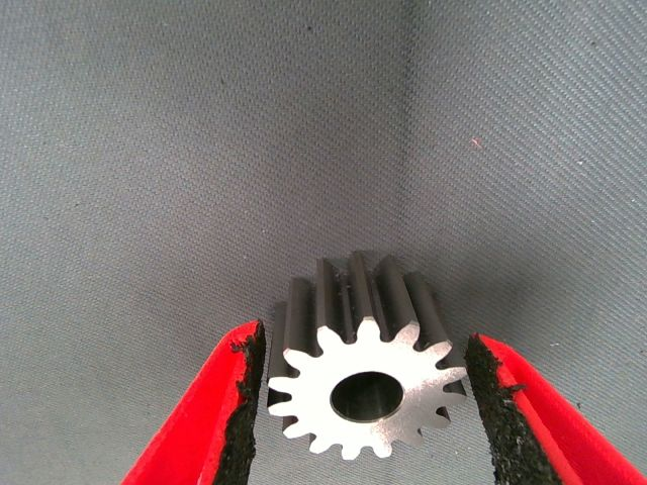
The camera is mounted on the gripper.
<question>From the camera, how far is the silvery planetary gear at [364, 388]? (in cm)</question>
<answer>9.0 cm.</answer>
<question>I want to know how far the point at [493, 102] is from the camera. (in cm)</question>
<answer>7.9 cm.</answer>
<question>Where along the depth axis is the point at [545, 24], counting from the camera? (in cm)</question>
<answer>7.3 cm.</answer>
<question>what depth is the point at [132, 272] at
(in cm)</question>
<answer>9.3 cm.</answer>
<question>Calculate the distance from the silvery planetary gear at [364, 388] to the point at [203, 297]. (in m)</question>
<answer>0.045 m.</answer>
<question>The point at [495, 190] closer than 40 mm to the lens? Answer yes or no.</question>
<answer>No.</answer>
